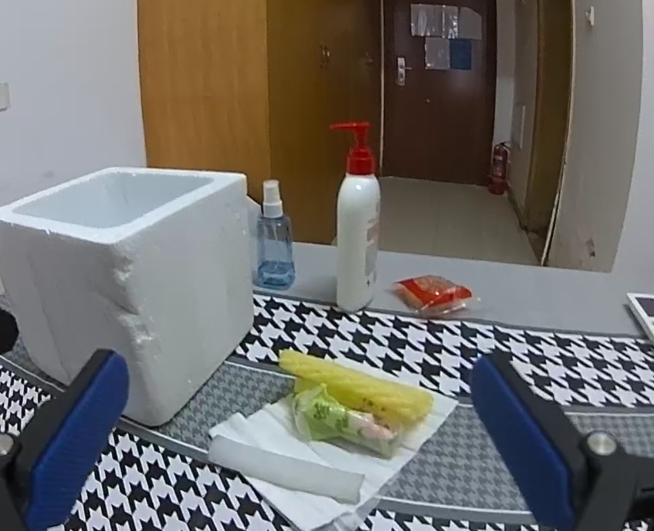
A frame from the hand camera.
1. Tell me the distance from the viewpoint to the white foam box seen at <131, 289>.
0.248 m
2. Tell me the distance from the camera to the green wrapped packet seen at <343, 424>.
0.280 m
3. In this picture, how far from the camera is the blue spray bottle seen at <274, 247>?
0.498 m
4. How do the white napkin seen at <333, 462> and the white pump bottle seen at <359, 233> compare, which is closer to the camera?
the white napkin
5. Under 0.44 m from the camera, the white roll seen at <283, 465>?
yes
